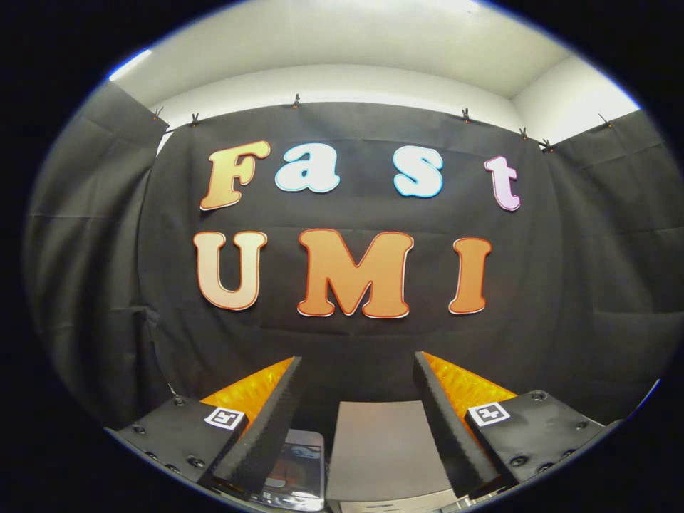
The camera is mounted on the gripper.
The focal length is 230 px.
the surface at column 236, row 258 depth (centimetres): 75
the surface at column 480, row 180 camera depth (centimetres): 74
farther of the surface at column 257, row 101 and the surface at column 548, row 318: surface at column 257, row 101
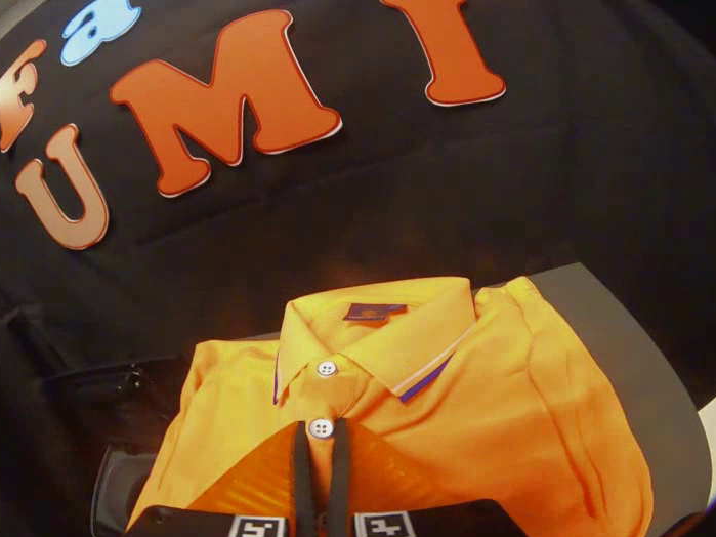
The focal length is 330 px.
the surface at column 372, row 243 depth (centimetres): 65
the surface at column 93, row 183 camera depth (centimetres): 51
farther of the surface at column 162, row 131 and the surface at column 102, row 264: surface at column 102, row 264
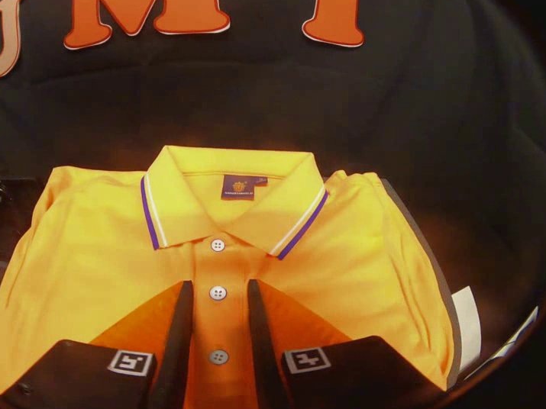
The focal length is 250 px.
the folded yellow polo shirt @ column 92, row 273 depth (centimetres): 13
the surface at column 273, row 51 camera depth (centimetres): 44
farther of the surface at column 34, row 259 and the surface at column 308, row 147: surface at column 308, row 147
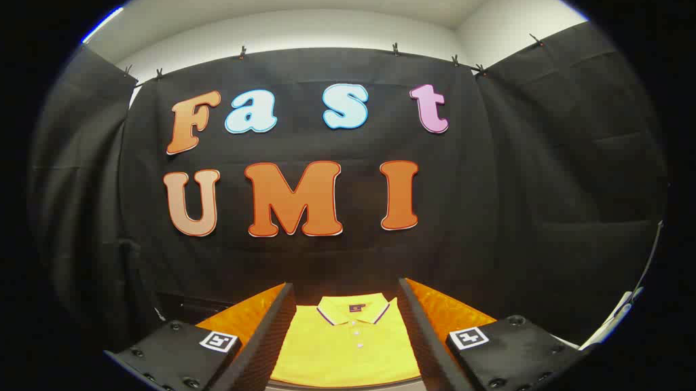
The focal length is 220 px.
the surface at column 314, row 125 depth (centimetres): 84
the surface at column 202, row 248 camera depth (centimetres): 77
